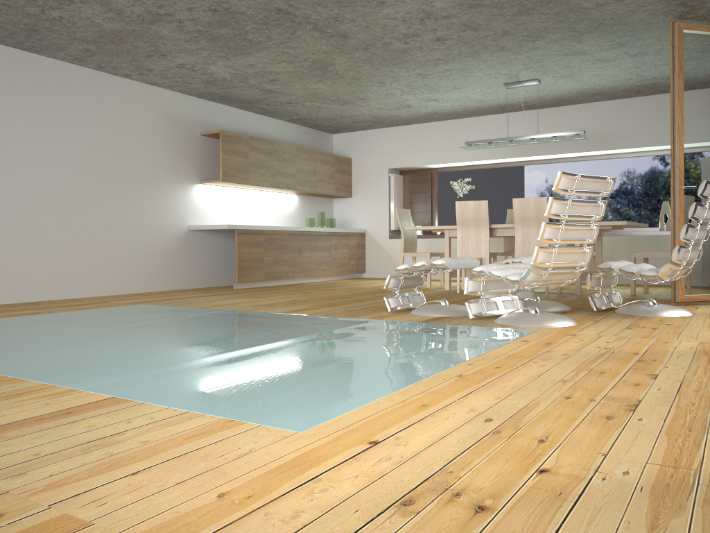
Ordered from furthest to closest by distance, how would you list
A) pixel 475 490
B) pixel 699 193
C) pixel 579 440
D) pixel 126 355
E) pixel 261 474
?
pixel 699 193, pixel 126 355, pixel 579 440, pixel 261 474, pixel 475 490

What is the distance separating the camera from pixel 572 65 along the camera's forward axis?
6.60m

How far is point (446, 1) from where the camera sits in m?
4.83

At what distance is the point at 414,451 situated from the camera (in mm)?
1578

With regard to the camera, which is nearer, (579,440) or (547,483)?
(547,483)

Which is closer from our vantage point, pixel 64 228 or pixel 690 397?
pixel 690 397

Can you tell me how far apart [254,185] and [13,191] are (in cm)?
307

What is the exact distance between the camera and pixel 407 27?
213 inches

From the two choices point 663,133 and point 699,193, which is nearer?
point 699,193

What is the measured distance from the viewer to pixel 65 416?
193cm

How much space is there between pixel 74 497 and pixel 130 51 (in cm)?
557

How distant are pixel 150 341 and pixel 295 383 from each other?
4.62ft

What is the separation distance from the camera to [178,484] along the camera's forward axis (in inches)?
53.8

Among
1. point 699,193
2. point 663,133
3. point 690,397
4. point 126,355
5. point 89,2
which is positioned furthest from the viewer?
point 663,133

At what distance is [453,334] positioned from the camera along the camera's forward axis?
144 inches

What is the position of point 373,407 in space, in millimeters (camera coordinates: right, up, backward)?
(60, -521, -2015)

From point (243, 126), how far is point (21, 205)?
3.42m

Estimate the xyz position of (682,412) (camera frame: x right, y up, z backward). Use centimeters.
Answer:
(103, -51, -192)

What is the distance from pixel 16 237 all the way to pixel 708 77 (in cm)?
649

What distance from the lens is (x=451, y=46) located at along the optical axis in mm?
5952

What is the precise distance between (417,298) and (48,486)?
3.93m

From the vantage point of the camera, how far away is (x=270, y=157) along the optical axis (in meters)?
8.56

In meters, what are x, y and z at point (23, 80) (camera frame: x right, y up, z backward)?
(-3.22, 1.63, -5.98)
